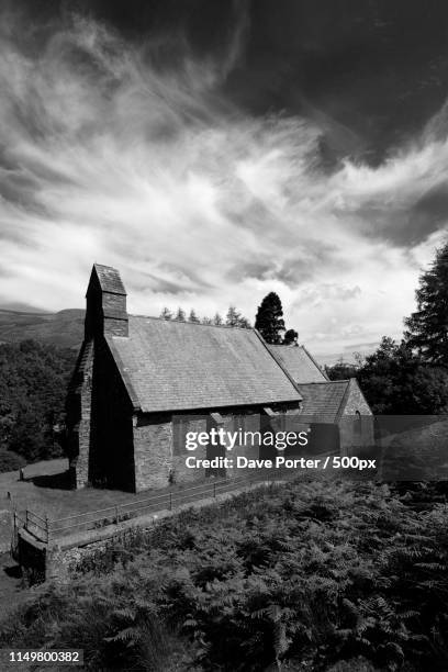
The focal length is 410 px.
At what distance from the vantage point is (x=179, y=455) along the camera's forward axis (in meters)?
24.4

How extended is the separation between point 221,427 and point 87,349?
983 cm

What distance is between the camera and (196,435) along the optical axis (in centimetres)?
2494

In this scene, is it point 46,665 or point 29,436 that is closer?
point 46,665

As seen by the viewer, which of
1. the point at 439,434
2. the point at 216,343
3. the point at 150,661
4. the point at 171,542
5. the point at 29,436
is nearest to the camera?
the point at 150,661

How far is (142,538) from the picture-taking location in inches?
560

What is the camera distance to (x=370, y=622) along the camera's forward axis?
6840mm

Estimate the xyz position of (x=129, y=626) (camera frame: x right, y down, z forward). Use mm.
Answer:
(-1883, 5759, 8062)

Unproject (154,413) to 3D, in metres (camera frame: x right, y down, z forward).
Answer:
(-3.94, 4.38, 22.98)

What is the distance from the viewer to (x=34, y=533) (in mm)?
14898

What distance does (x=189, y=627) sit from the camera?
26.3 ft

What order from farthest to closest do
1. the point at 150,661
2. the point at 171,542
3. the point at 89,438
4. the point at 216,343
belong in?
the point at 216,343, the point at 89,438, the point at 171,542, the point at 150,661

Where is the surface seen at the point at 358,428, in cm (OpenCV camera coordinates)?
(1062, 732, 3209)

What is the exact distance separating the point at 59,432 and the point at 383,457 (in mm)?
42282

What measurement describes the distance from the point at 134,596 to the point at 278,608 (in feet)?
10.9

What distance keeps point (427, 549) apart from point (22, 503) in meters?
21.3

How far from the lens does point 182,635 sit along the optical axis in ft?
25.6

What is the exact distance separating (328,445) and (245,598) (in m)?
23.3

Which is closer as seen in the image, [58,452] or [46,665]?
[46,665]

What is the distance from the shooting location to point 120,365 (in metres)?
23.8

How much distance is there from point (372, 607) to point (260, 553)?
11.7 ft

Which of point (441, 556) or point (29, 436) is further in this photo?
point (29, 436)

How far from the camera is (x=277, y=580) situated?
26.4ft
